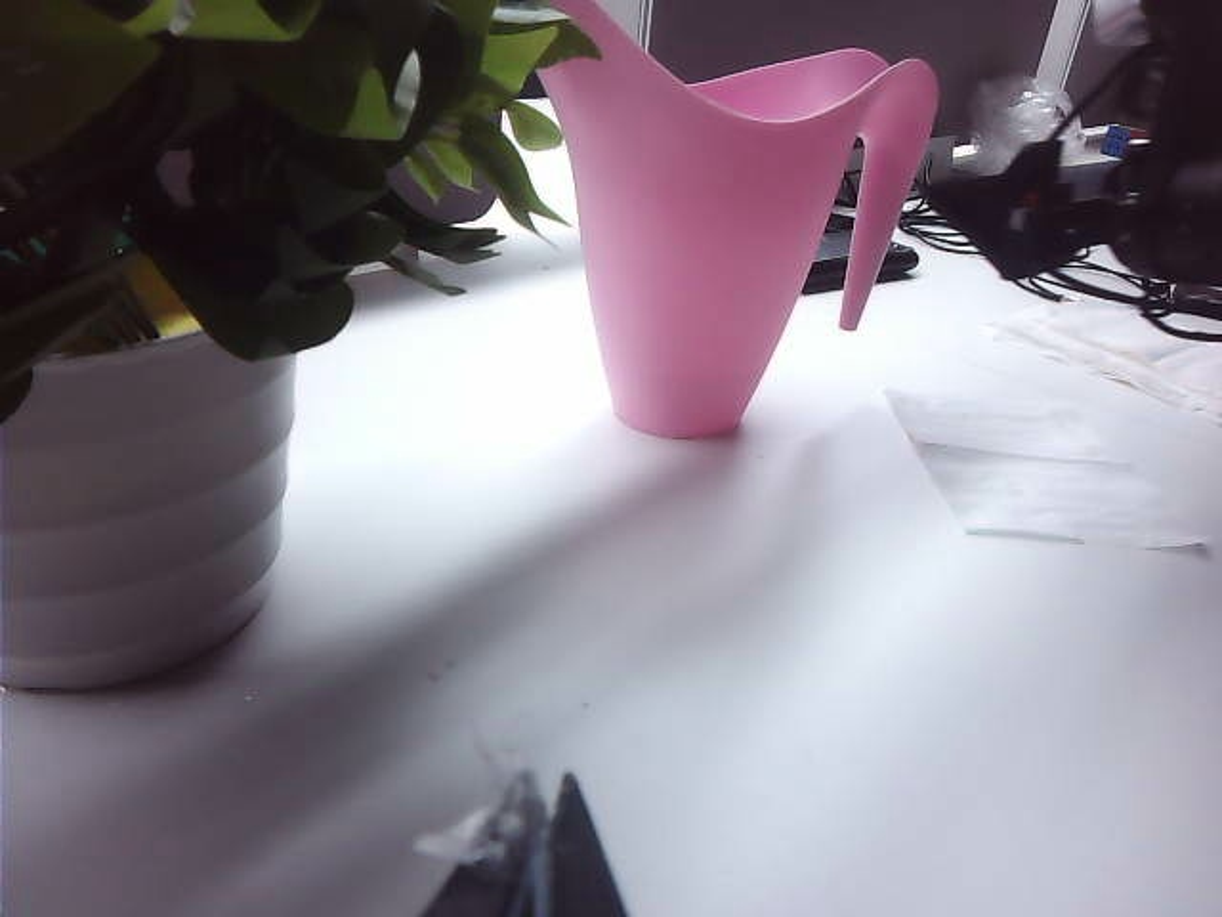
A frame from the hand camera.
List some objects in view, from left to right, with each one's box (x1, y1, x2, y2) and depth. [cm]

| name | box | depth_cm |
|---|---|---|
| white plant pot | [0, 334, 294, 690] | 26.2 |
| green leafy plant | [0, 0, 598, 418] | 17.9 |
| pink watering can | [542, 0, 938, 437] | 40.3 |
| black electronic device | [802, 214, 918, 294] | 81.0 |
| white paper tissue | [886, 392, 1205, 548] | 51.6 |
| white paper tissue | [993, 300, 1222, 422] | 73.9 |

